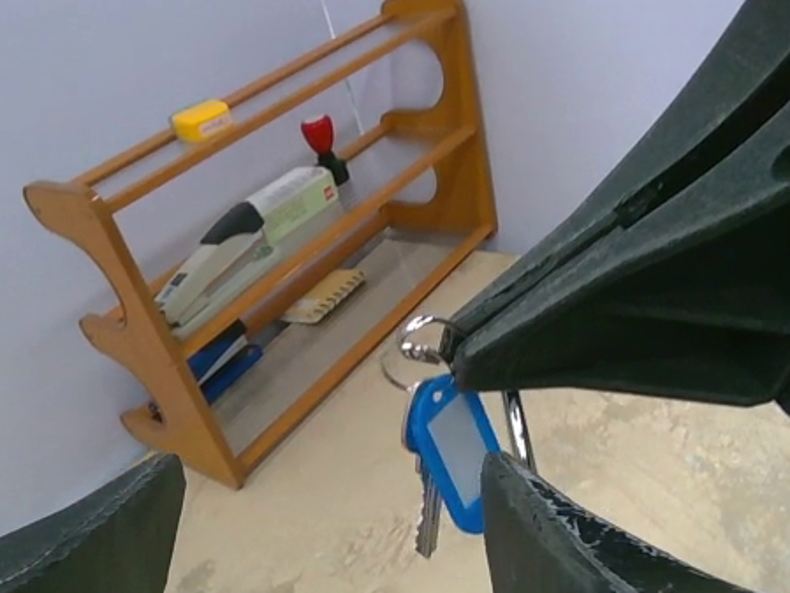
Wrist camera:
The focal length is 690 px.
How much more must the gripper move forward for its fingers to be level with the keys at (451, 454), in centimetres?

1.3

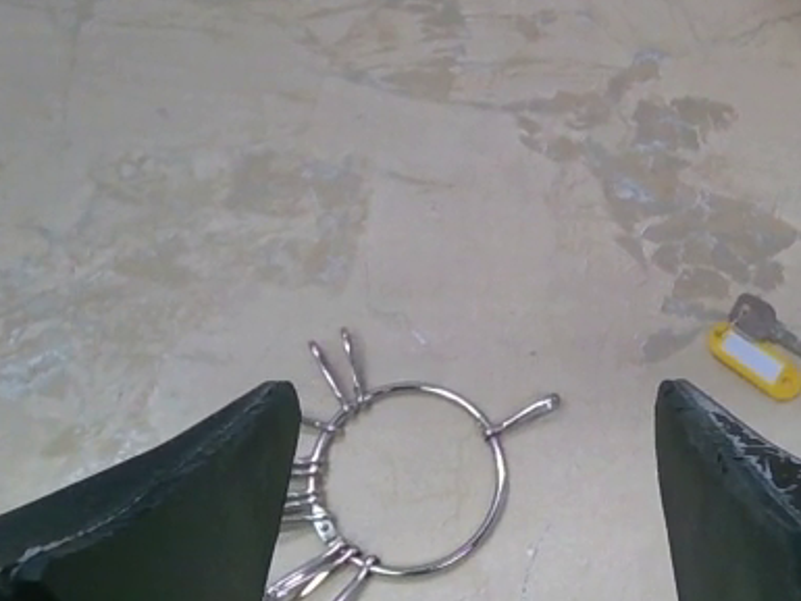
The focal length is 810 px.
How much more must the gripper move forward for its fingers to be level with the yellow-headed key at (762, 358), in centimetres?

14.5

